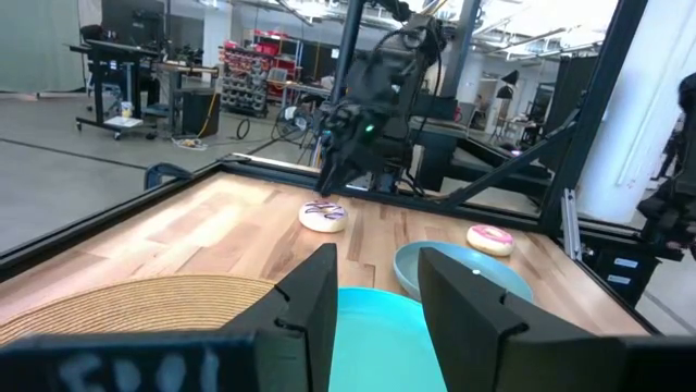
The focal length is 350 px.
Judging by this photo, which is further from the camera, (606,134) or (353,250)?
(606,134)

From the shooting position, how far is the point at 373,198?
63.7 cm

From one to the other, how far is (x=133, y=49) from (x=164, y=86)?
1.614ft

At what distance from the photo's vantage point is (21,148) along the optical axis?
2546mm

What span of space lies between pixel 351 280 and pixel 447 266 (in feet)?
1.021

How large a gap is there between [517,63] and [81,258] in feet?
12.376

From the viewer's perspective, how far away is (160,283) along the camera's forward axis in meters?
0.339

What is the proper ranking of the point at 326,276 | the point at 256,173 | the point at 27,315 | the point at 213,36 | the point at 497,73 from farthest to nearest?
the point at 213,36 > the point at 497,73 > the point at 256,173 > the point at 27,315 > the point at 326,276

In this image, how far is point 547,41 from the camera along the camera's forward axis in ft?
10.557

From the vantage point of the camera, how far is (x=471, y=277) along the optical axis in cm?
8.3

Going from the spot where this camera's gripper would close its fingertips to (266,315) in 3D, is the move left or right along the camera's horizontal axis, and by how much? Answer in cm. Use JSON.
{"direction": "left", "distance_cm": 2.5}

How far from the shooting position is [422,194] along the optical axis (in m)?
0.691

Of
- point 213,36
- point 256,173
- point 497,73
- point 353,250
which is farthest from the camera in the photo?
point 213,36

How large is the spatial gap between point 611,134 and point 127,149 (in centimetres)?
319.6

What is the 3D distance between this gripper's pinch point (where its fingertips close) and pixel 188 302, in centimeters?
27.5

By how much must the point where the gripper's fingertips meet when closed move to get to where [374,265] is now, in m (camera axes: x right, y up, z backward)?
(0.019, -0.059, -0.321)

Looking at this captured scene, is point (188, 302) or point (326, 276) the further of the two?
point (188, 302)

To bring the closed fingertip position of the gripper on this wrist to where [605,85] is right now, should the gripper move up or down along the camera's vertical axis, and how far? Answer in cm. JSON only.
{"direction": "up", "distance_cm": 20.8}

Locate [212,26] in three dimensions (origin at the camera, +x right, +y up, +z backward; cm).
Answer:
(-155.7, 195.9, -393.2)

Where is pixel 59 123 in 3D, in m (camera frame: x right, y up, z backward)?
(-2.680, 0.710, -3.199)

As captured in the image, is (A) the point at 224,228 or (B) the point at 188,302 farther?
(A) the point at 224,228

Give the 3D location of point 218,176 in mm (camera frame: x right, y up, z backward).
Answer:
(-232, 42, -612)

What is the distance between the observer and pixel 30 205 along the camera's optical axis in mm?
1869

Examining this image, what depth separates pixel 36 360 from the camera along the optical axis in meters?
0.035

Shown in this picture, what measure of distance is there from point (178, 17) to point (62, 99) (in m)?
1.655

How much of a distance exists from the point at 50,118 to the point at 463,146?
13.084ft

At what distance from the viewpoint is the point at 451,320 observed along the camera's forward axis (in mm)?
82
